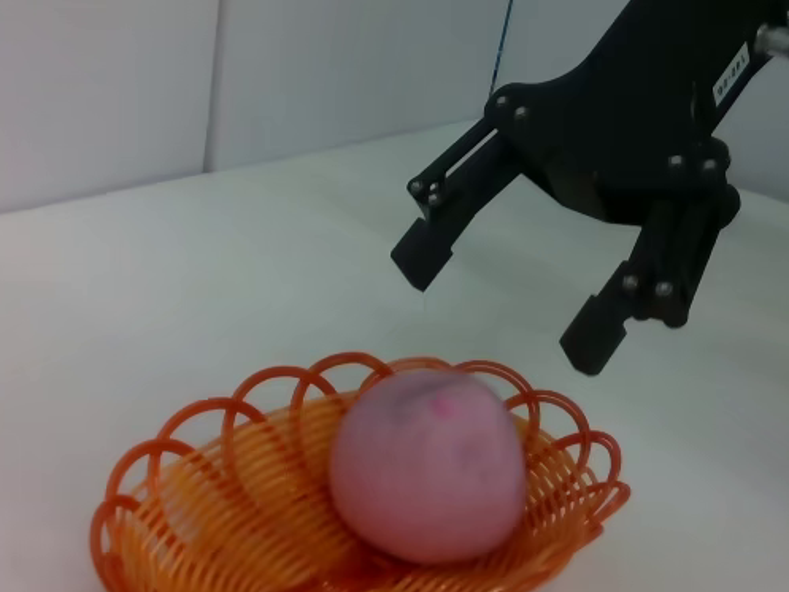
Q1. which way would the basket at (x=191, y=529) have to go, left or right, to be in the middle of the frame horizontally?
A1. right

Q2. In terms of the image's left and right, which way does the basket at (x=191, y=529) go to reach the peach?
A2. right

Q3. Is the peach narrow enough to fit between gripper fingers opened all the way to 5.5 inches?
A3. Yes.

